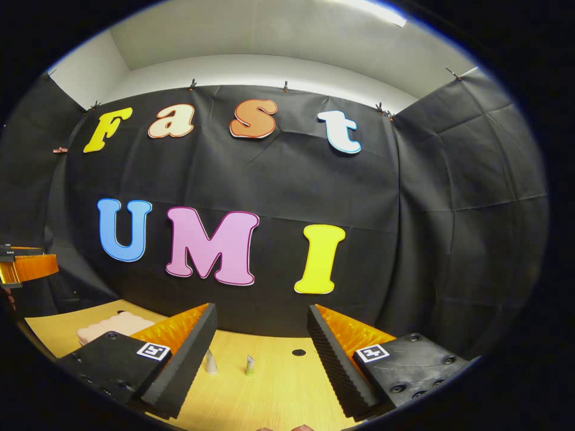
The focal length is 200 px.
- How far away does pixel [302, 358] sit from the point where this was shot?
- 0.55 m
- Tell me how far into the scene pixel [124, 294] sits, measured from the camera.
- 0.65 m
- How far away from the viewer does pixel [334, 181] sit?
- 0.72 m
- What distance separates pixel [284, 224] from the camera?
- 0.68 m
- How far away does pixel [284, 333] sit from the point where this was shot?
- 0.70 m
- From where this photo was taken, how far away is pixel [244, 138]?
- 0.69 m
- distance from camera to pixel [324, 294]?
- 0.69 m
